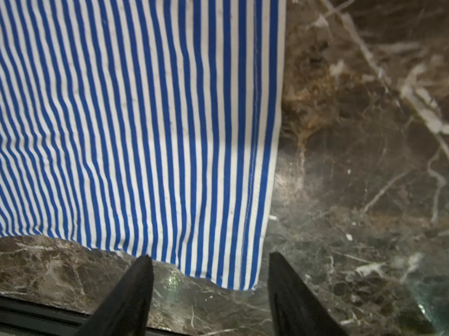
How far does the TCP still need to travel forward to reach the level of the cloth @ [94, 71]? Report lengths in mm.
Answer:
Estimated 96 mm.
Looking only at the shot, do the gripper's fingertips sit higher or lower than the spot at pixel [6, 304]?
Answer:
In the shot, the gripper's fingertips appear higher than the spot at pixel [6, 304].
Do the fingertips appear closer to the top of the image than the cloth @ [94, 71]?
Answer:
No.
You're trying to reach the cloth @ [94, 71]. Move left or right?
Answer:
Hmm, left.
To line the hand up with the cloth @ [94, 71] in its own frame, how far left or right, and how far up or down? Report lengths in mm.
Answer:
It's 84 mm to the left and 63 mm up.
